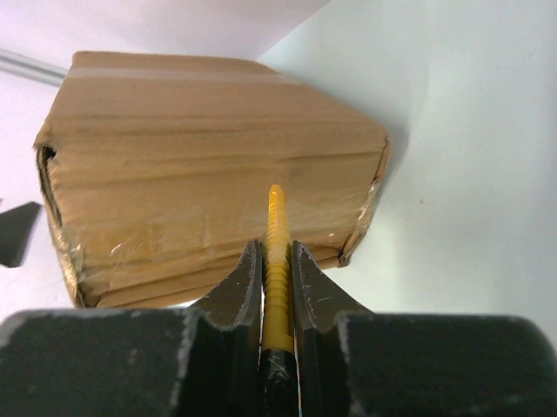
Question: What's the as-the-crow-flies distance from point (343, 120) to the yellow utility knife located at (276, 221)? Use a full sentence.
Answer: The distance from point (343, 120) to the yellow utility knife located at (276, 221) is 0.097 meters.

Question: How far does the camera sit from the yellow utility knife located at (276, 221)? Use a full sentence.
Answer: The yellow utility knife located at (276, 221) sits 0.160 meters from the camera.

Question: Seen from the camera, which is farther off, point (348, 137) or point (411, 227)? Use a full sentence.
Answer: Ranking point (348, 137) and point (411, 227) by depth, the farther comes out as point (411, 227).

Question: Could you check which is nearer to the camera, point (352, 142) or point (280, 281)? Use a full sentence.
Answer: In the depth comparison of point (352, 142) and point (280, 281), the closer one is point (280, 281).

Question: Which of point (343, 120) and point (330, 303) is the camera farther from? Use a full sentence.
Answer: Of point (343, 120) and point (330, 303), the camera is farther from point (343, 120).

